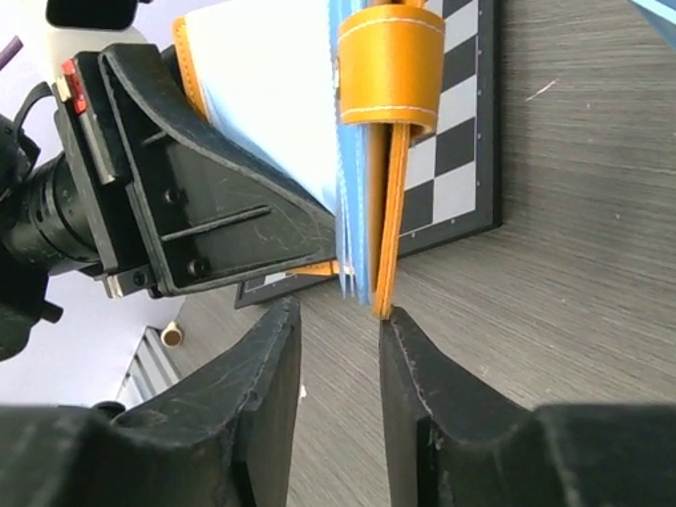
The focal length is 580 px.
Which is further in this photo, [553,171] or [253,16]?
[553,171]

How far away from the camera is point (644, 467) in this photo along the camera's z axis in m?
0.032

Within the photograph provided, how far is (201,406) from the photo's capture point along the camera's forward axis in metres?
0.080

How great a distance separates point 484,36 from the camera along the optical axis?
0.403 m

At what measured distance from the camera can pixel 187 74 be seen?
22.1 cm

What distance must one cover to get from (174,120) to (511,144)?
9.56 inches

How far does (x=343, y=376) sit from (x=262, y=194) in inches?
10.16

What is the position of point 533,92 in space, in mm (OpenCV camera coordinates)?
(130, -108, 378)

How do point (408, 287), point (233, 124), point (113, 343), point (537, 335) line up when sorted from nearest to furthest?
point (233, 124)
point (537, 335)
point (408, 287)
point (113, 343)

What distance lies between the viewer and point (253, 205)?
0.707 ft

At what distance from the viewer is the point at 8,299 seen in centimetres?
29.2

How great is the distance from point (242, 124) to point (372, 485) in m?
0.267

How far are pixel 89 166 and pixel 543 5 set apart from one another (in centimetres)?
32.8

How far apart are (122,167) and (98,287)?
60.4 centimetres

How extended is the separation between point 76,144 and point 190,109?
0.046m

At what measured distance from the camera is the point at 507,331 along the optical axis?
334 millimetres

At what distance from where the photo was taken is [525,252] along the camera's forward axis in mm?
342

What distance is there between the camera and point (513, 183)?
0.367 m

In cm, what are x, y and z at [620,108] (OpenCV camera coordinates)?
(16.1, -8.3, 32.2)

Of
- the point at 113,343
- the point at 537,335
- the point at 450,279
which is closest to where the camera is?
the point at 537,335

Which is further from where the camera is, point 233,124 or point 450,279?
point 450,279

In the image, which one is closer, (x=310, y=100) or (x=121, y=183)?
(x=310, y=100)

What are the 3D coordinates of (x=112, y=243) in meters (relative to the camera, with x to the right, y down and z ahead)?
(-0.088, -0.004, 0.227)
